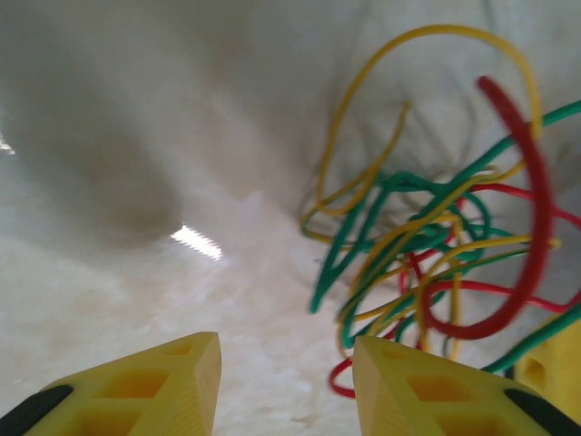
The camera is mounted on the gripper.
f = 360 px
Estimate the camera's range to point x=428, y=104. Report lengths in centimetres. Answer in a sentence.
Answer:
Measured from the camera, point x=428, y=104 is 11.3 centimeters away.
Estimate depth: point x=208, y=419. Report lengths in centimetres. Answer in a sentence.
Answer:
The distance between the camera and point x=208, y=419 comes out to 8.2 centimeters.
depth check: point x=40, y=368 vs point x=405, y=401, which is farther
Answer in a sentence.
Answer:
Between point x=40, y=368 and point x=405, y=401, the one lying at greater depth is point x=40, y=368.
